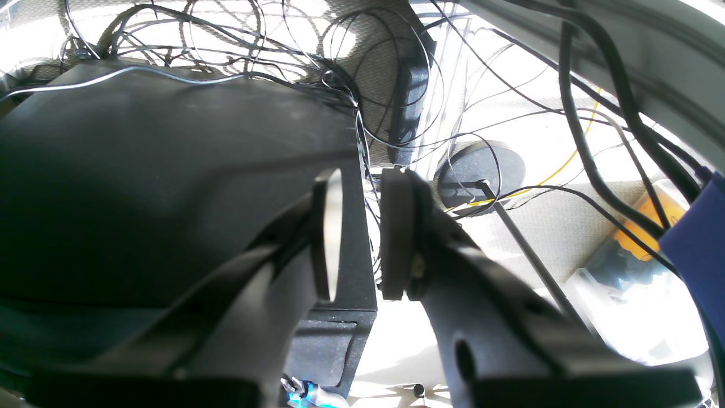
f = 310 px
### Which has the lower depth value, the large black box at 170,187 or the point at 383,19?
The large black box at 170,187.

